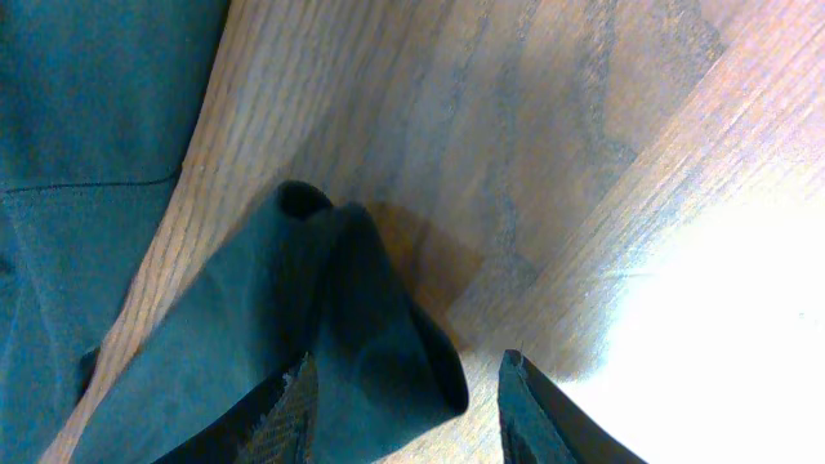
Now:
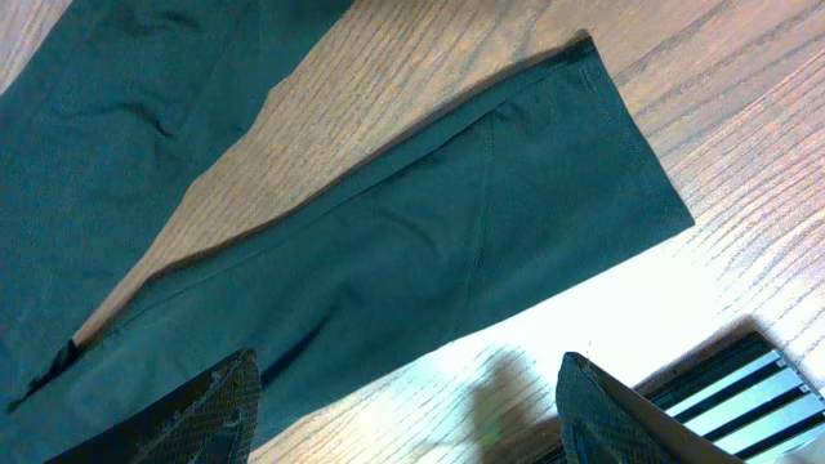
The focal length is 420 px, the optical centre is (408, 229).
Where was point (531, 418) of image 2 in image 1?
out of view
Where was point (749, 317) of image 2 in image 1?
out of view
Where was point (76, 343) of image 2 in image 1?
out of view
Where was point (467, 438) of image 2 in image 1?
out of view
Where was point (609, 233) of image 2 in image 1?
out of view
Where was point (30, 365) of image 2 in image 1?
out of view
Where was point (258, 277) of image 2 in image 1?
out of view
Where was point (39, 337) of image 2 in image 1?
out of view
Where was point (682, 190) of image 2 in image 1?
out of view
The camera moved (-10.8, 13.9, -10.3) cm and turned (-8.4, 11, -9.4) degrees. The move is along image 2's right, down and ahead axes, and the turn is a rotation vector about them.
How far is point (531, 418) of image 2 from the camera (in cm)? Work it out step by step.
In image 1: out of view, so can't triangulate
Estimated depth ≈ 29.2 cm
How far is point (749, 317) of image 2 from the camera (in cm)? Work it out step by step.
In image 1: out of view, so can't triangulate
Estimated depth ≈ 24.7 cm
